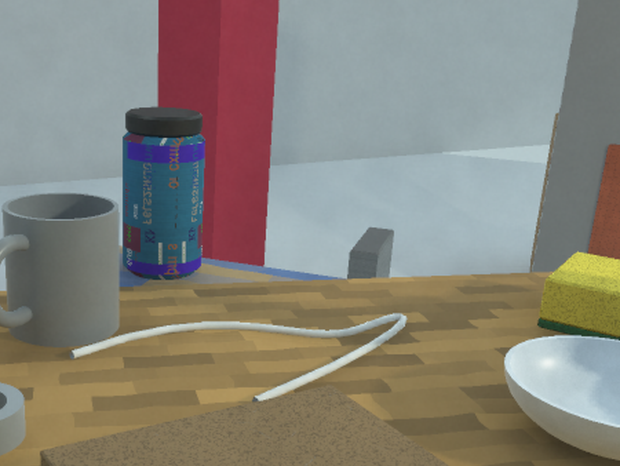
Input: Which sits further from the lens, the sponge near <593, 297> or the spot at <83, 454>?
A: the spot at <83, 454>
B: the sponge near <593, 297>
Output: B: the sponge near <593, 297>
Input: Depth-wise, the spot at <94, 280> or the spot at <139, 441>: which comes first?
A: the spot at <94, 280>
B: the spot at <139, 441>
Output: B: the spot at <139, 441>
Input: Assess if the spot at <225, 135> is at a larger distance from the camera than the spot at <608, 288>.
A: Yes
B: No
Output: A: Yes
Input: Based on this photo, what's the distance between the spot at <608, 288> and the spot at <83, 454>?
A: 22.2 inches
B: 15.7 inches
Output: B: 15.7 inches
